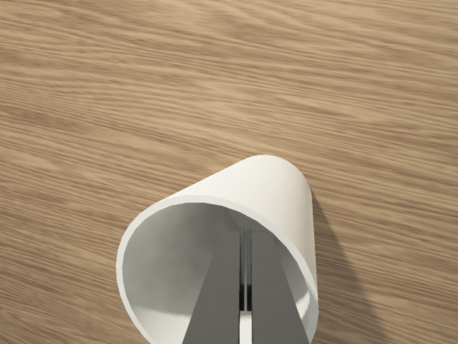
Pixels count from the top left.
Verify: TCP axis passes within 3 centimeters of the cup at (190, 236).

Nope

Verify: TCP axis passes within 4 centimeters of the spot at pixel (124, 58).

Nope

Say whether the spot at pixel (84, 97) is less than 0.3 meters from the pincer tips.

Yep

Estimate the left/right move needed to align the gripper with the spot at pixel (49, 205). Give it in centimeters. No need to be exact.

Around 16 centimeters left.

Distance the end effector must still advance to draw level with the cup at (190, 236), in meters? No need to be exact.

About 0.05 meters.

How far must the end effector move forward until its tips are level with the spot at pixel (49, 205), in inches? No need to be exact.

5 inches forward.

